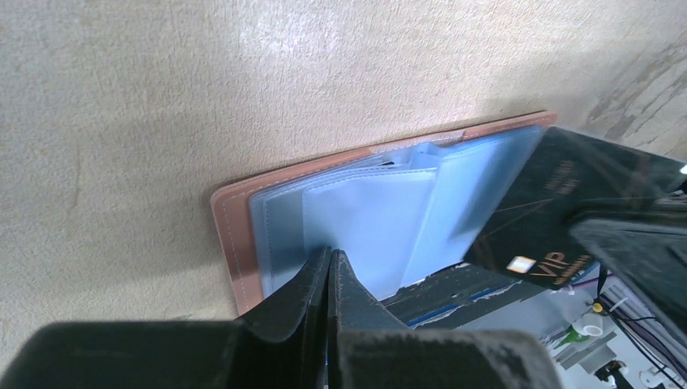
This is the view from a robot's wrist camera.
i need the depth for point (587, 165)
14.6 cm
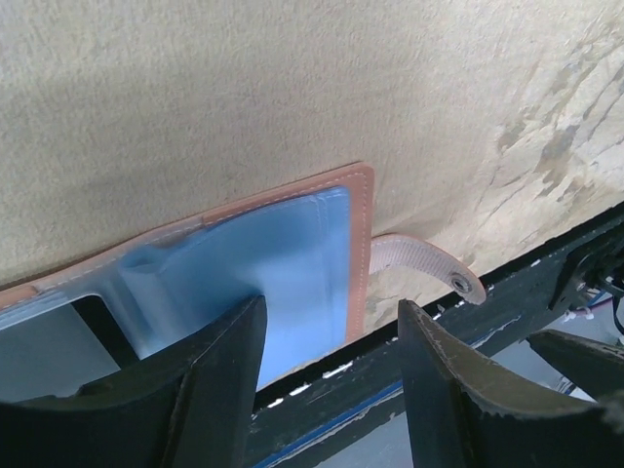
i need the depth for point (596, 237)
30.5 cm
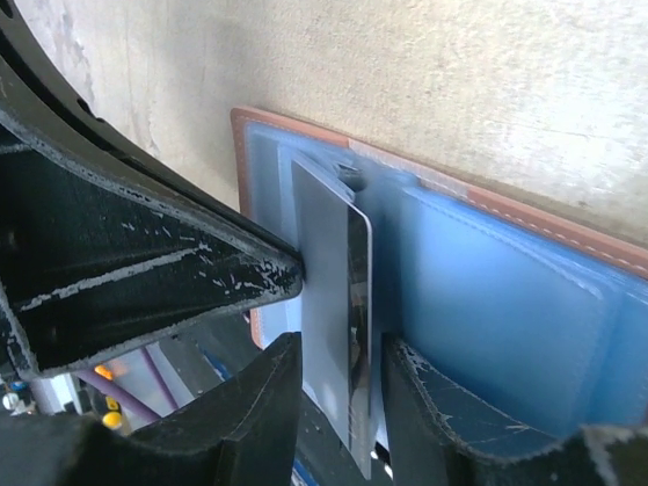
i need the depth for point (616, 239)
8.9 cm
